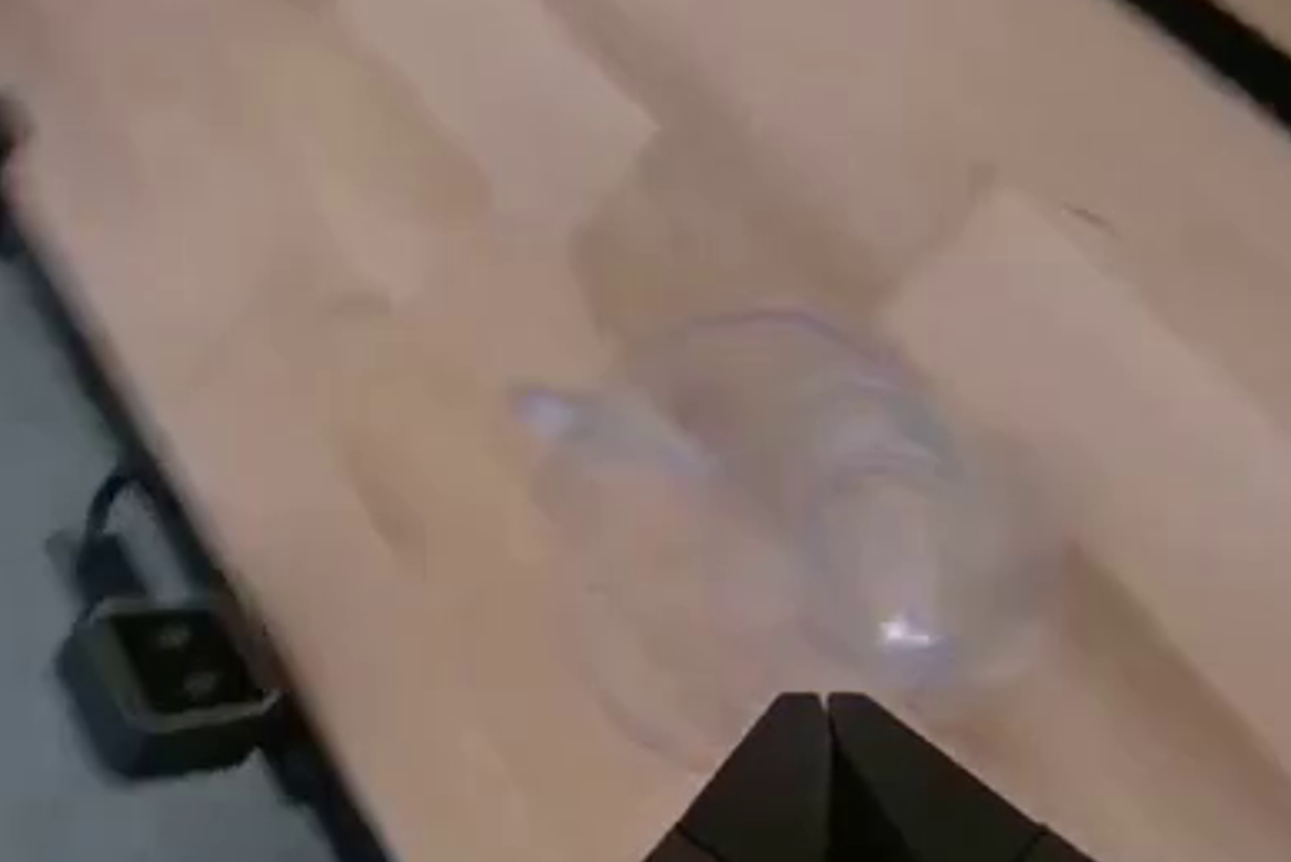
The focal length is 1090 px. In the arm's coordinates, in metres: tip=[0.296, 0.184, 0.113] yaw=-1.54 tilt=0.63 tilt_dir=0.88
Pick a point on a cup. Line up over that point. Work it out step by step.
Cup: at (793, 544)
Going straight down, the gripper lands at: (1083, 666)
Offset right in the picture ≈ -0.064 m
Offset up in the picture ≈ 0.026 m
Picture right, in the arm's axes = (cos(yaw), sin(yaw)) = (cos(-1.54), sin(-1.54)) = (0.031, -1.000)
Picture up, in the arm's axes = (-sin(yaw), cos(yaw)) = (1.000, 0.031)
Move = offset right × picture right + offset up × picture up = -0.064 × (0.031, -1.000) + 0.026 × (1.000, 0.031) = (0.024, 0.065) m
Goal = tip + move = (0.296, 0.184) + (0.024, 0.065) = (0.320, 0.249) m
Length of the move = √(0.024² + 0.065²) = 0.069 m
Lined up already (within 0.02 m)? 0.069 ≥ 0.02, so no
